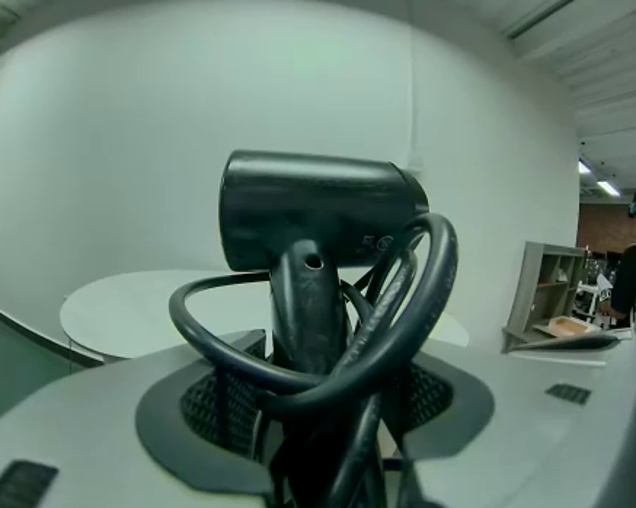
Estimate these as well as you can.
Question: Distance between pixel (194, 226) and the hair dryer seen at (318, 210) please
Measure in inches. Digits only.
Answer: 36.4

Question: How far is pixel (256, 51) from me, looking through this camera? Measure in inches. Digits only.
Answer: 28.8

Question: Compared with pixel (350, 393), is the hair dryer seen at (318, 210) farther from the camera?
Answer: yes

